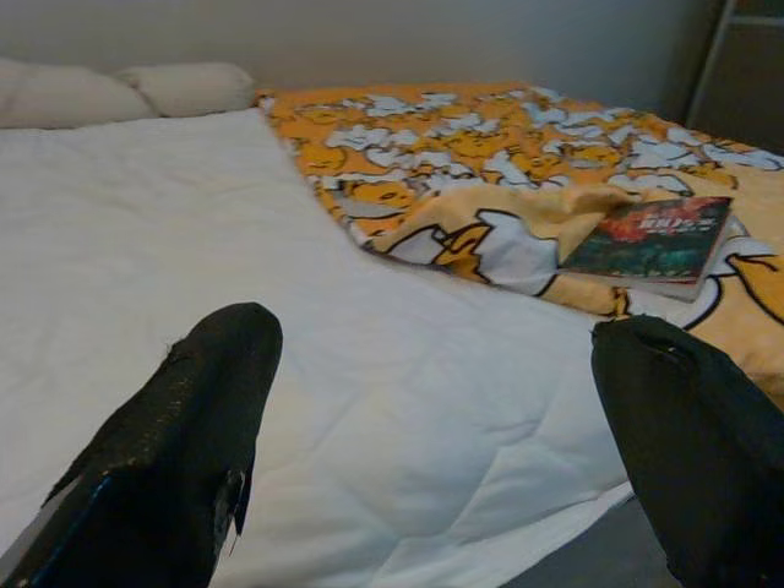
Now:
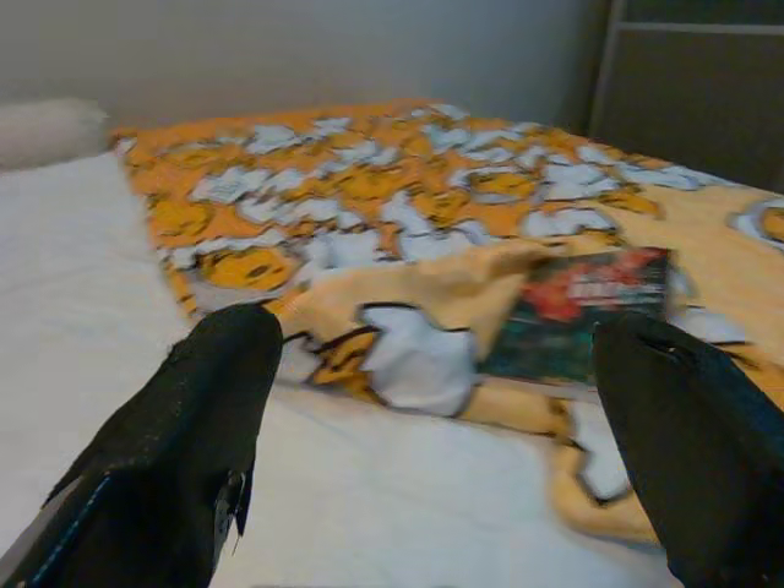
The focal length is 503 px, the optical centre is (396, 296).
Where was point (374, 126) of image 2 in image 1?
[478, 102]
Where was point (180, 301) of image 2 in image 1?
[331, 210]
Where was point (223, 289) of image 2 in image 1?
[363, 204]
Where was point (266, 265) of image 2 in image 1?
[394, 192]
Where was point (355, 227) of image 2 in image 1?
[463, 174]
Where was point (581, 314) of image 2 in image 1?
[648, 237]
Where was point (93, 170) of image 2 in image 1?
[245, 120]
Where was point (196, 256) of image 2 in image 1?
[340, 182]
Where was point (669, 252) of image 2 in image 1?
[731, 200]
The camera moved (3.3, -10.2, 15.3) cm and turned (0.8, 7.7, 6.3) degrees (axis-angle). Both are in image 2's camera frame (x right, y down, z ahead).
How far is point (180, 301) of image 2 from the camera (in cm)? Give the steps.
In image 1: (331, 210)
Lens distortion: small
With the camera's turn undone = (331, 210) rotated by (-0.8, -7.7, -6.3) degrees = (252, 227)
Shift in y = 227 − 301 = -74 px
Pixels from centre = 227 − 296 = -69 px
Depth = (focal length × move down − pixels from centre × move ahead) / shift = (503 × (-10.2) − (-69) × 15.3) / (-74) = (-5130.6 − (-1055.7)) / (-74) = -4074.9 / (-74) = 55.1 cm
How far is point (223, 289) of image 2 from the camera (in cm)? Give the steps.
In image 1: (363, 204)
Lens distortion: small
With the camera's turn undone = (363, 204) rotated by (-0.8, -7.7, -6.3) degrees = (285, 218)
Shift in y = 218 − 289 = -71 px
Pixels from centre = 218 − 296 = -78 px
Depth = (focal length × move down − pixels from centre × move ahead) / shift = (503 × (-10.2) − (-78) × 15.3) / (-71) = (-5130.6 − (-1193.4)) / (-71) = -3937.2 / (-71) = 55.5 cm
